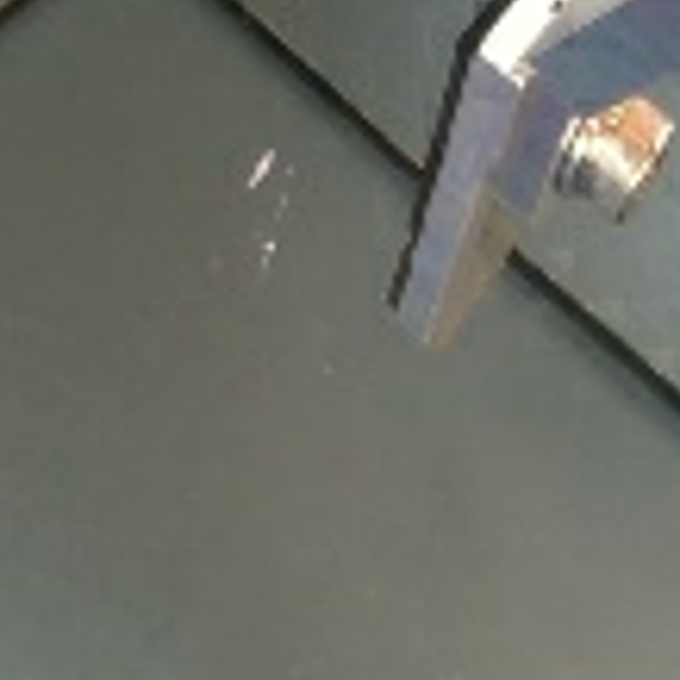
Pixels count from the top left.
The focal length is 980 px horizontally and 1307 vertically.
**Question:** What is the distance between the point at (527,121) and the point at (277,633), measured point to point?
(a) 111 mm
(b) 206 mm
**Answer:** (b)

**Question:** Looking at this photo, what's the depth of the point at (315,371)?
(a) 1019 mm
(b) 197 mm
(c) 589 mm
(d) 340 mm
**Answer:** (d)

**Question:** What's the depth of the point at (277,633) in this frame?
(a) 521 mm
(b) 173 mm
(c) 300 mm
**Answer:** (c)

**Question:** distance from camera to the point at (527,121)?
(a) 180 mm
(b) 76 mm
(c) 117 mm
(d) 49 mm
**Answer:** (c)

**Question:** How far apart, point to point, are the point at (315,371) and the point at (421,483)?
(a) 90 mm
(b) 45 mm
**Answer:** (b)

